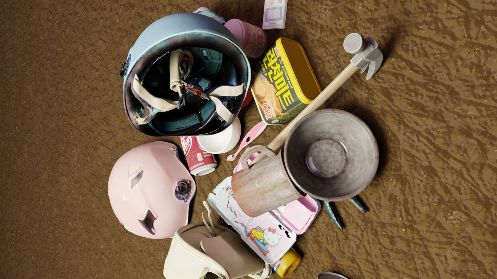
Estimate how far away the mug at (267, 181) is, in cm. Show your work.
Opposite edges: (247, 148), (276, 208)
Physical size ≈ 11.5 cm
Size in the image = √((276 − 247)² + (208 − 148)²) = 67 px
Focal length ≈ 360 px
Distance from the camera = focal length × physical size ÷ size in the image = 360 × 11.5 ÷ 67 = 61.8 cm
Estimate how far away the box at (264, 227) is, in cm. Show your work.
Opposite edges: (224, 178), (294, 244)
Physical size ≈ 18.7 cm
Size in the image = √((294 − 224)² + (244 − 178)²) = 96 px
Distance from the camera = focal length × physical size ÷ size in the image = 360 × 18.7 ÷ 96 = 70.1 cm
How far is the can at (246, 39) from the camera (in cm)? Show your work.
Opposite edges: (231, 19), (259, 56)
Physical size ≈ 9.5 cm
Size in the image = √((259 − 231)² + (56 − 19)²) = 46 px
Distance from the camera = focal length × physical size ÷ size in the image = 360 × 9.5 ÷ 46 = 74.3 cm
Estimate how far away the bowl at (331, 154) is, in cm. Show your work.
Opposite edges: (283, 154), (379, 154)
Physical size ≈ 15.7 cm
Size in the image = 379 − 283 = 96 px
Distance from the camera = focal length × physical size ÷ size in the image = 360 × 15.7 ÷ 96 = 58.9 cm
